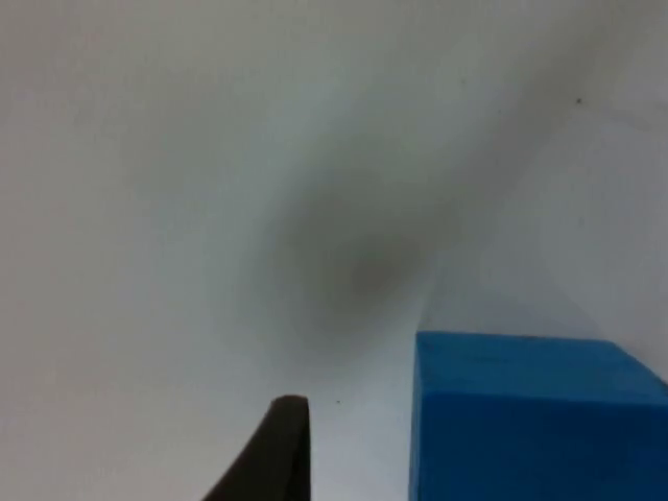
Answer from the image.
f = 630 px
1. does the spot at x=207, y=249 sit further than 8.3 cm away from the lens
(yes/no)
Yes.
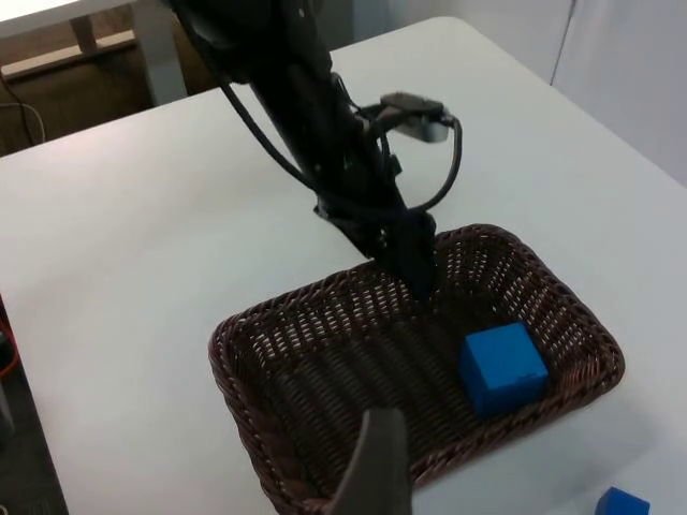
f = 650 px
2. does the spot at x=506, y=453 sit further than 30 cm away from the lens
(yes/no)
Yes.
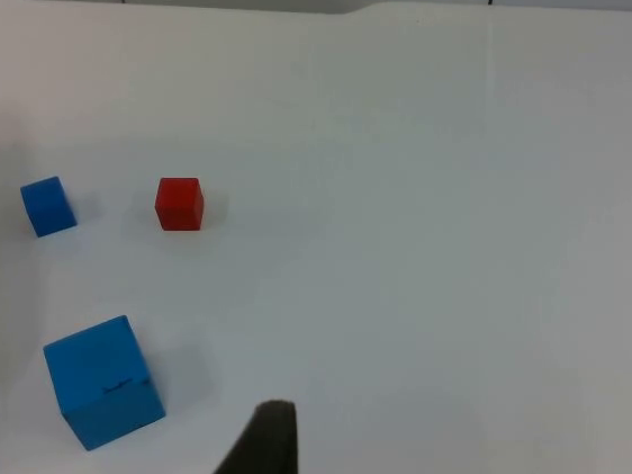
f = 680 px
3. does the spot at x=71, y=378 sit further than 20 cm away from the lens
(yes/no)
Yes.
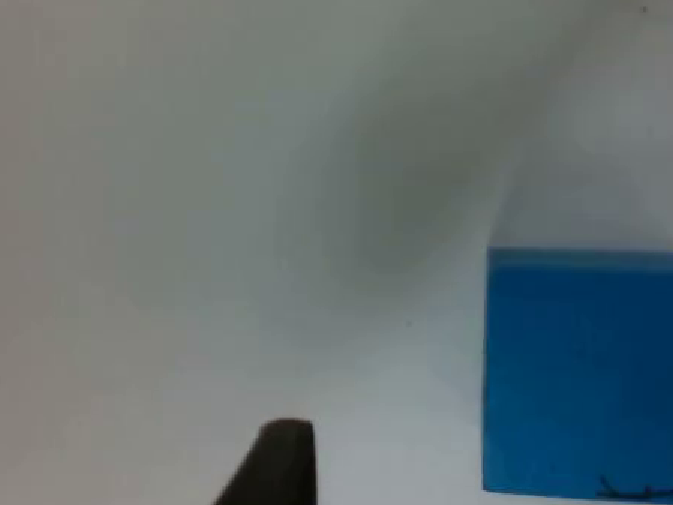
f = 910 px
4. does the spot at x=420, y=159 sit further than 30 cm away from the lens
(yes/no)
No.
